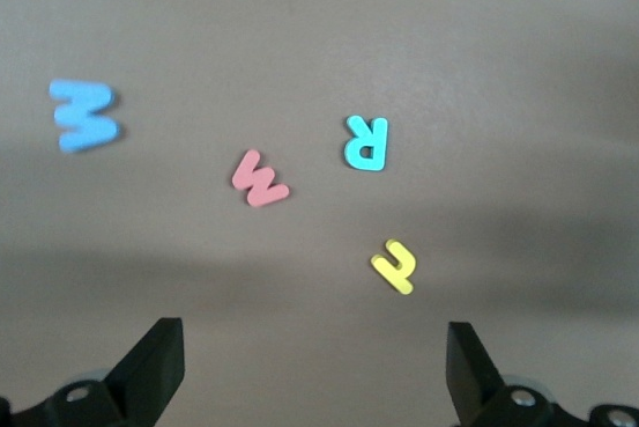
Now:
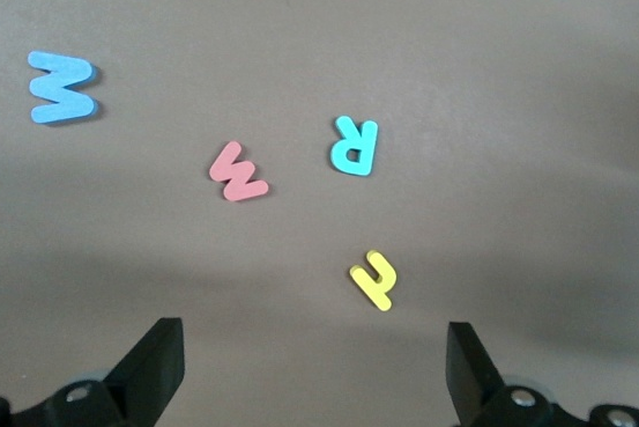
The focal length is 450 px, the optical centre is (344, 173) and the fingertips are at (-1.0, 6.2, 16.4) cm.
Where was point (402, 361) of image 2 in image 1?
[425, 339]
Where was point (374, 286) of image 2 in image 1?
[395, 272]
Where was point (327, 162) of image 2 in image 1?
[342, 161]
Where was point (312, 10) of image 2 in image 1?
[315, 14]
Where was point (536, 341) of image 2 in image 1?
[548, 310]
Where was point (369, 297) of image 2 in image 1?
[390, 283]
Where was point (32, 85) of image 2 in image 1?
[56, 114]
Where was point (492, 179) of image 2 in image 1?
[500, 162]
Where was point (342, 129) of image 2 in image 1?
[354, 127]
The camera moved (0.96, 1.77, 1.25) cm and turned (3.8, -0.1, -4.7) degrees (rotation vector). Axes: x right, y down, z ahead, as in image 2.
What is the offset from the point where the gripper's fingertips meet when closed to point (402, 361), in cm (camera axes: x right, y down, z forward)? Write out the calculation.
In image 1: (425, 339)
Lens distortion: small
Corrected for the turn = (425, 339) rotated by (-3.8, 0.1, 4.7) degrees = (413, 380)
Disparity in y = 380 − 361 = 19 px
Pixels from centre = 380 − 173 = 207 px
Depth = (focal length × move down − pixels from centre × move ahead) / disparity = (450 × 1.77 − 207 × 1.25) / 19 = (796.5 − 258.75) / 19 = 537.75 / 19 = 28.3 cm
Right of the camera = (x − centre x) × depth / focal length = (402 − 344) × 28.3 / 450 = 3.6 cm
Down from the camera = (y − centre y) × depth / focal length = (361 − 173) × 28.3 / 450 = 11.8 cm
Offset = (right, down, depth) − fingertips = (3.6, 11.8, 28.3) − (-1.0, 6.2, 16.4) = (4.6, 5.6, 11.9) cm
Between the fingers? no
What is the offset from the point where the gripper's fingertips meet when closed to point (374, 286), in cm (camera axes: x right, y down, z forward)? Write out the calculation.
In image 1: (395, 272)
Lens distortion: small
Corrected for the turn = (395, 272) rotated by (-3.8, 0.1, 4.7) degrees = (387, 308)
Disparity in y = 308 − 286 = 22 px
Pixels from centre = 308 − 173 = 135 px
Depth = (focal length × move down − pixels from centre × move ahead) / disparity = (450 × 1.77 − 135 × 1.25) / 22 = (796.5 − 168.75) / 22 = 627.75 / 22 = 28.5 cm
Right of the camera = (x − centre x) × depth / focal length = (374 − 344) × 28.5 / 450 = 1.9 cm
Down from the camera = (y − centre y) × depth / focal length = (286 − 173) × 28.5 / 450 = 7.2 cm
Offset = (right, down, depth) − fingertips = (1.9, 7.2, 28.5) − (-1.0, 6.2, 16.4) = (2.9, 1.0, 12.1) cm
Between the fingers? no
